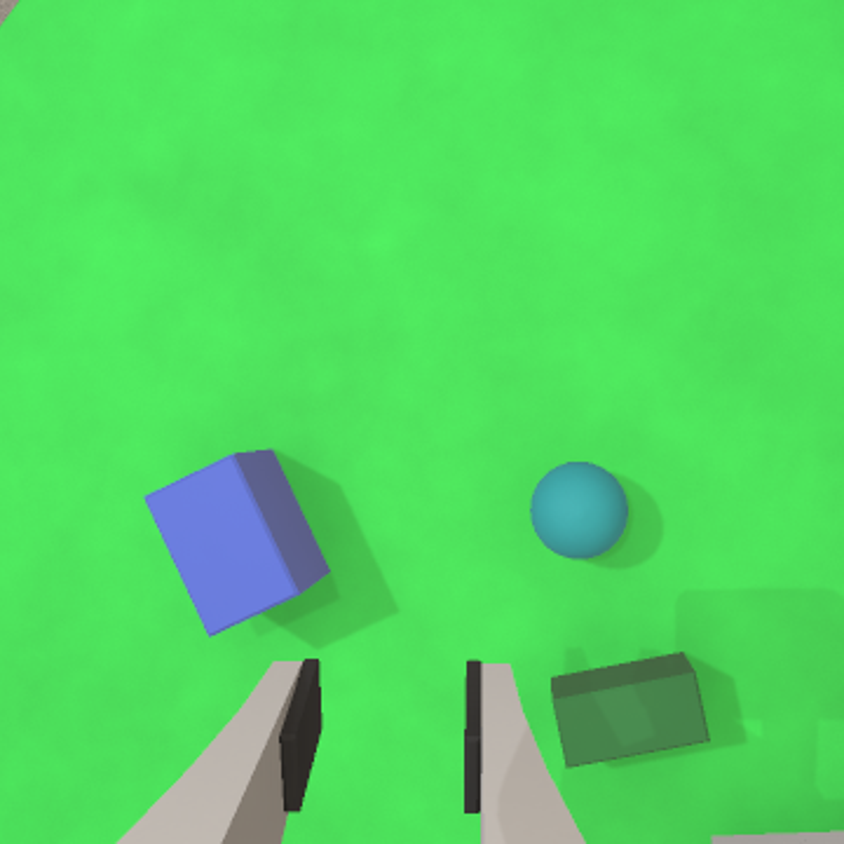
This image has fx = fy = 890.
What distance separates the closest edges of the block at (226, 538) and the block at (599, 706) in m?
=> 0.106
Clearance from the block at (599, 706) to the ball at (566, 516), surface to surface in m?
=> 0.050
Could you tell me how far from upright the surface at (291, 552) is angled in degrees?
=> 1
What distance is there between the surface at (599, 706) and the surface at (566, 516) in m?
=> 0.077
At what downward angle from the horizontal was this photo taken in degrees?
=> 83
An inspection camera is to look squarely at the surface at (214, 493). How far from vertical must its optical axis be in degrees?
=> 0
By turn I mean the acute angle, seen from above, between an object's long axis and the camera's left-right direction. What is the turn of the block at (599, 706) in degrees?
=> 12
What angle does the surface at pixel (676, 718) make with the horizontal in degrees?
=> 0
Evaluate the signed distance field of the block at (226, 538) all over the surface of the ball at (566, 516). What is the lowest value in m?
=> 0.091
